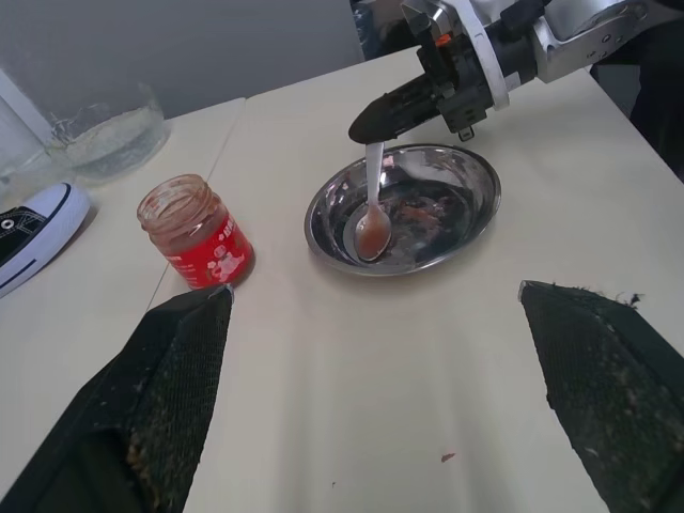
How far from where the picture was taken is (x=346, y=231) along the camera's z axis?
1.068 ft

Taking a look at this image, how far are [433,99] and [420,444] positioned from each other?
0.749 feet

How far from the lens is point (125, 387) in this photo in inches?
2.38

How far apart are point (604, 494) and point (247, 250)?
290mm

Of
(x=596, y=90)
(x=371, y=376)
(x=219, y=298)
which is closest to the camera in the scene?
(x=219, y=298)

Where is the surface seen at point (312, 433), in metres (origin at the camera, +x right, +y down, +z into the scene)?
(-0.016, 0.095, 0.231)

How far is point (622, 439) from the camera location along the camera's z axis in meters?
0.07

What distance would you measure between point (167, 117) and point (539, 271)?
2.344 feet

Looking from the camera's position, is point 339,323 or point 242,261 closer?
point 339,323

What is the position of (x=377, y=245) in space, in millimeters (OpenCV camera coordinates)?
(27, -11, 312)

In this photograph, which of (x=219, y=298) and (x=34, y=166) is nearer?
(x=219, y=298)

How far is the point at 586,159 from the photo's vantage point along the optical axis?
308 mm

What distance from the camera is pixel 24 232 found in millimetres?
429

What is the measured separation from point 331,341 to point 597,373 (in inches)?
8.16

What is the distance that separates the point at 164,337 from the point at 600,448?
0.08 m

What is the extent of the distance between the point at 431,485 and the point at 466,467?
0.02 meters

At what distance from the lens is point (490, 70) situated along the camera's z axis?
0.28 meters

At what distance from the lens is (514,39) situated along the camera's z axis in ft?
0.90

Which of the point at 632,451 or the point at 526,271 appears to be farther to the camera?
the point at 526,271

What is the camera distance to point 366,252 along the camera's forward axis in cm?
31.0

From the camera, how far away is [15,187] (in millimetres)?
627

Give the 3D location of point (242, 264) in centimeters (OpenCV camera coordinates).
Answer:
(-7.6, 0.4, 32.7)

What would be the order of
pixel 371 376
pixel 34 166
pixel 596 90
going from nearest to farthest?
pixel 371 376 → pixel 596 90 → pixel 34 166
